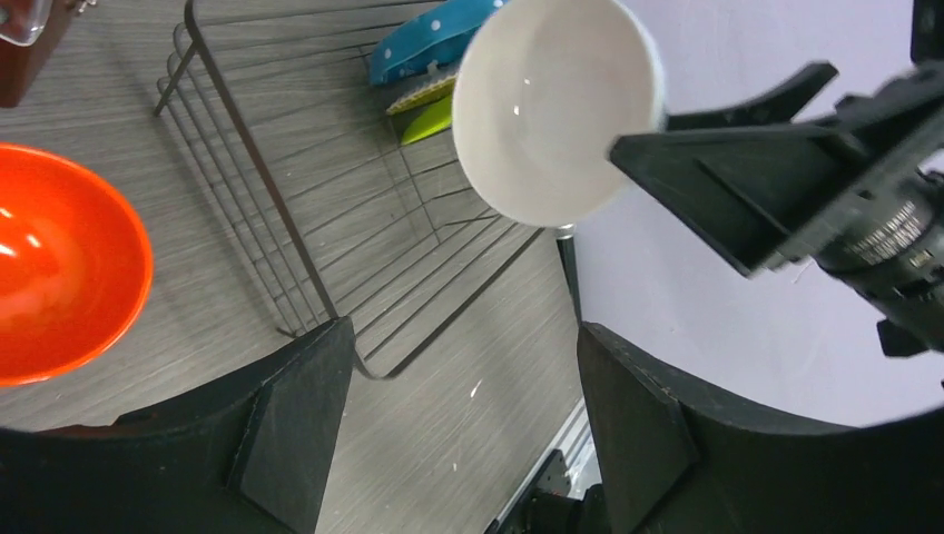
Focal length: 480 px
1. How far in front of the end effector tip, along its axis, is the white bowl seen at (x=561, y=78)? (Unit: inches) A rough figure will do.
~6 inches.
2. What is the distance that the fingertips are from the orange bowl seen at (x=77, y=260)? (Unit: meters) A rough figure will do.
~0.24 meters.
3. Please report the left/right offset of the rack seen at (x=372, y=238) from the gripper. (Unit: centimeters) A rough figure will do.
9 centimeters to the left.
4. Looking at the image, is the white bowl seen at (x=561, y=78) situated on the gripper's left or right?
Right.
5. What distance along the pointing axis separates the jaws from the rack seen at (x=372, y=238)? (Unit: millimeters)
~238 millimeters.
